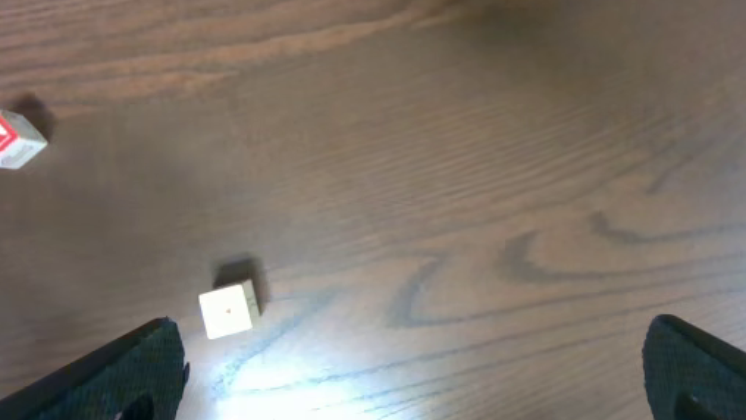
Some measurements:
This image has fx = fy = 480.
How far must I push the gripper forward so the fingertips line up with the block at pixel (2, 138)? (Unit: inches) 9.0 in.
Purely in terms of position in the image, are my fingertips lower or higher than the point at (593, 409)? In the image, the fingertips appear higher than the point at (593, 409).
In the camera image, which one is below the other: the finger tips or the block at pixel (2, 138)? The finger tips appear below the block at pixel (2, 138) in the camera image.
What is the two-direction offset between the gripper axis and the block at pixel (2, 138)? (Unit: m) Move 0.276 m left and 0.037 m down.
